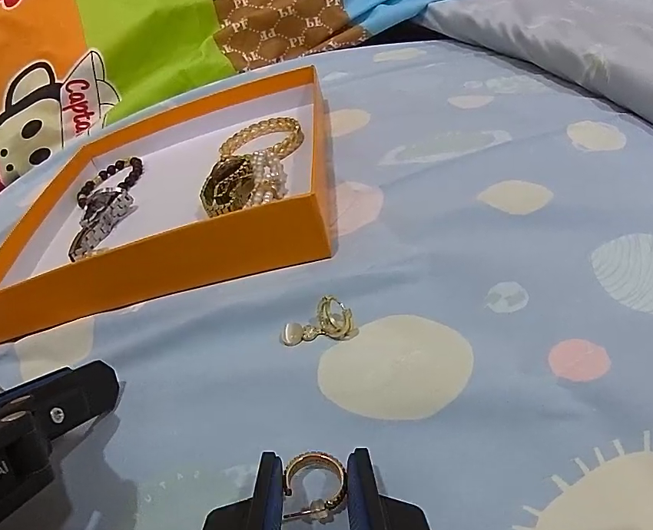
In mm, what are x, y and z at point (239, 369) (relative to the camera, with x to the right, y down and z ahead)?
(-31, 37, 163)

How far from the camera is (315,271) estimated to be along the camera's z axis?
0.193 m

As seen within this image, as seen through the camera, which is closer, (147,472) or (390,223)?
(147,472)

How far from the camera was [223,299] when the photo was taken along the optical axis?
19.4cm

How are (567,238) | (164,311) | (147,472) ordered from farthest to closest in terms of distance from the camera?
(164,311)
(567,238)
(147,472)

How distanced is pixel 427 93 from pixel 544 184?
0.152 metres

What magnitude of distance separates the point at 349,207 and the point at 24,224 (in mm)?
223

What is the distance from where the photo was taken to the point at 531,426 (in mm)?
118

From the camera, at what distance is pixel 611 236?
16.7 cm

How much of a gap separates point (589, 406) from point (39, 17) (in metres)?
0.625

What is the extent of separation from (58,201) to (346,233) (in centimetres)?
24.2

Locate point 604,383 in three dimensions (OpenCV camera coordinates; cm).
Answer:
(8.4, 3.2, 12.1)

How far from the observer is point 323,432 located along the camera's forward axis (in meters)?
0.134

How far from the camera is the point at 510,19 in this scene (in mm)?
347

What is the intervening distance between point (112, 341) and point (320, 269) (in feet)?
0.317

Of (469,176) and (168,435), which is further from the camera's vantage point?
(469,176)

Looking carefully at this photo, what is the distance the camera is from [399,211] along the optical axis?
0.700ft

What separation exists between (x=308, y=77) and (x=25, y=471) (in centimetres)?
32.5

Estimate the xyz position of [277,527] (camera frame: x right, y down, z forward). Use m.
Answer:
(-0.010, 0.053, 0.085)

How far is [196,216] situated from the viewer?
0.865 feet

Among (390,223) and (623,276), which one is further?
(390,223)

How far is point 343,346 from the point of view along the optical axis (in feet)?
0.519

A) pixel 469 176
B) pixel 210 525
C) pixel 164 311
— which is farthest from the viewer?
pixel 469 176
